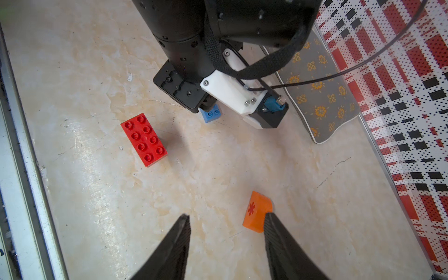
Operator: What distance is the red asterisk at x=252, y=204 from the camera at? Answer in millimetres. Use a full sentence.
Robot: The red asterisk at x=252, y=204 has a depth from the camera of 303 mm.
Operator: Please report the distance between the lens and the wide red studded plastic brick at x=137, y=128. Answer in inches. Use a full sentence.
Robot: The distance from the camera to the wide red studded plastic brick at x=137, y=128 is 8.4 in.
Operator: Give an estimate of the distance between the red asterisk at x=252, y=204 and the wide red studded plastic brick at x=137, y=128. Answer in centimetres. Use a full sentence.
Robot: Between the red asterisk at x=252, y=204 and the wide red studded plastic brick at x=137, y=128, the distance is 23.5 cm.
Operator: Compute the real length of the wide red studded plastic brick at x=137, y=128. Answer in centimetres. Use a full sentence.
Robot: Based on the photo, the length of the wide red studded plastic brick at x=137, y=128 is estimated at 6.5 cm.
